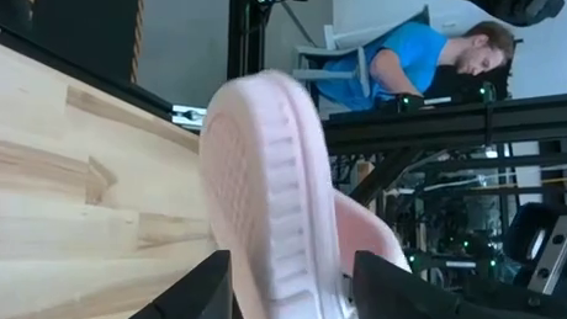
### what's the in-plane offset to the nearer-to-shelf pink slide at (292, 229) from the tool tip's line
Left: 0.3 cm / up: 0.9 cm

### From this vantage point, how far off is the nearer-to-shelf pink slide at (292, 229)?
11.0 cm

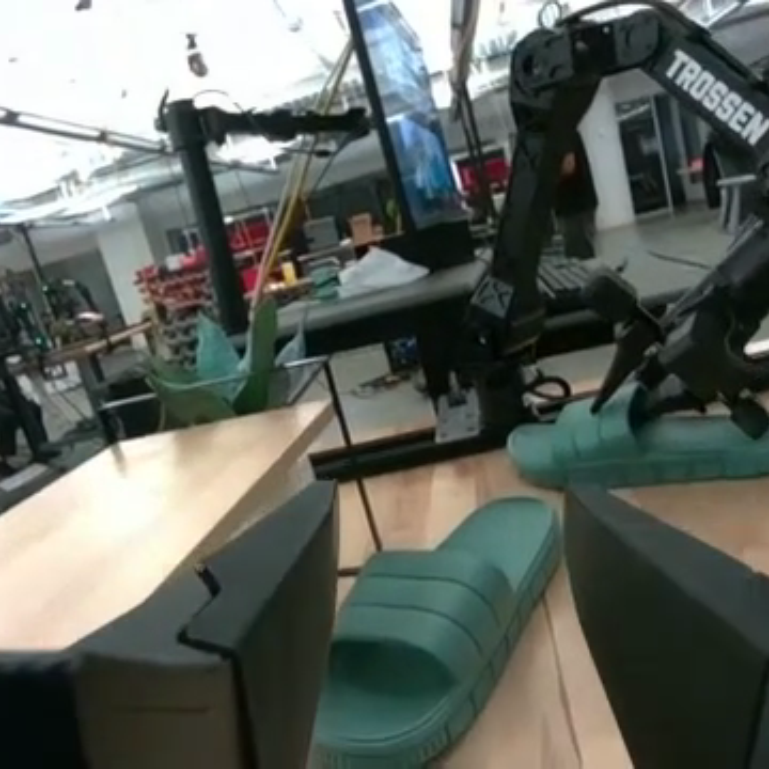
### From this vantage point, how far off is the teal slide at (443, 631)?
36.5 cm

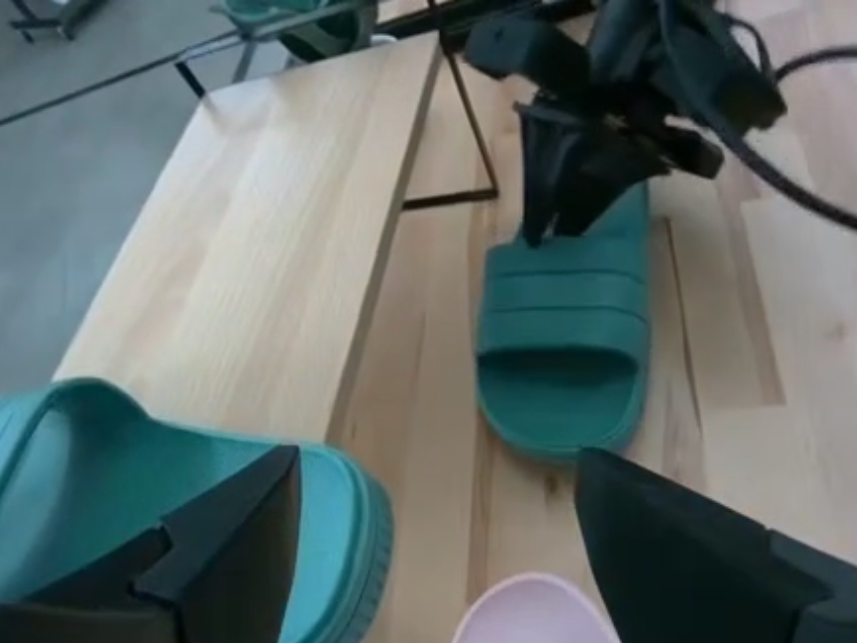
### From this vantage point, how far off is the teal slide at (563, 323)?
37.9 cm

